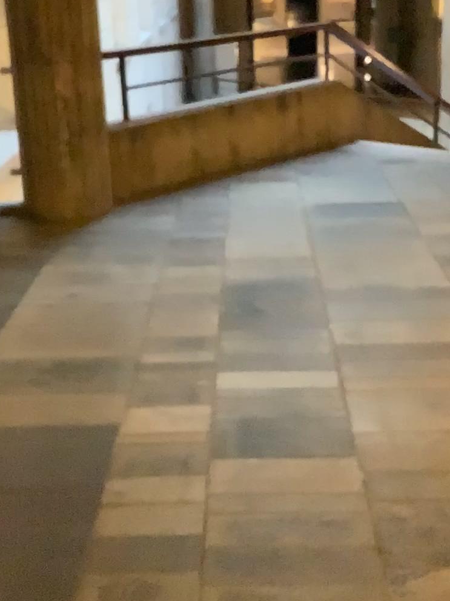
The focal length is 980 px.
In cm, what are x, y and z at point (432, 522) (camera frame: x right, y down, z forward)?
(56, 59, 267)

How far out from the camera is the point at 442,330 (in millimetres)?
3915

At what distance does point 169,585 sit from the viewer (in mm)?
2458

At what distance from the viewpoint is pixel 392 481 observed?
288 cm

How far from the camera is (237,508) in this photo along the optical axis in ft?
9.10

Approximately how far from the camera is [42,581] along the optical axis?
2.49 metres

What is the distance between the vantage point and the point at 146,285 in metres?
4.52

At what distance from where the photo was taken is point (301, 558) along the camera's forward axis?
255 centimetres

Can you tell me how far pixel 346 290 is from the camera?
4390mm

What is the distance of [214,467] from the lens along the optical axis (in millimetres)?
2987
